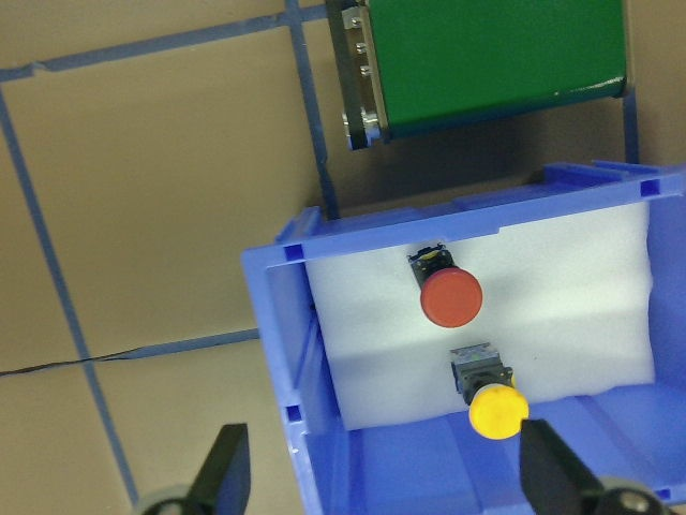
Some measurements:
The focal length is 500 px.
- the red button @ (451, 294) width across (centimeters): 3.8
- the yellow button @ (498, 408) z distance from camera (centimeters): 32.5
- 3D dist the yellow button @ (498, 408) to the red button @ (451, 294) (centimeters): 8.5
